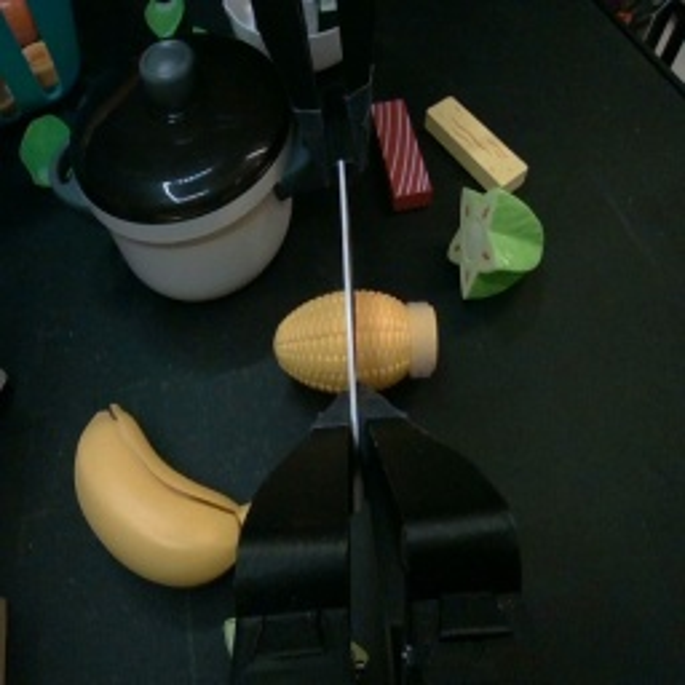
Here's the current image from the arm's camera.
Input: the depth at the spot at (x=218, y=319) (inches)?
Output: About 8.9 inches from the camera.
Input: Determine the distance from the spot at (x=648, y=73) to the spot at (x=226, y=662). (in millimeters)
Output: 406 millimeters or so.
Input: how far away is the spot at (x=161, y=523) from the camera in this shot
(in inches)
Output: 6.1 inches or so.
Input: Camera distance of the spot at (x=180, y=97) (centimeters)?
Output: Roughly 18.4 centimeters.
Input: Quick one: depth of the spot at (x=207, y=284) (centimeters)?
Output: Looks like 21.1 centimeters.
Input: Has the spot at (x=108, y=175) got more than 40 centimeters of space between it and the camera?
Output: nope
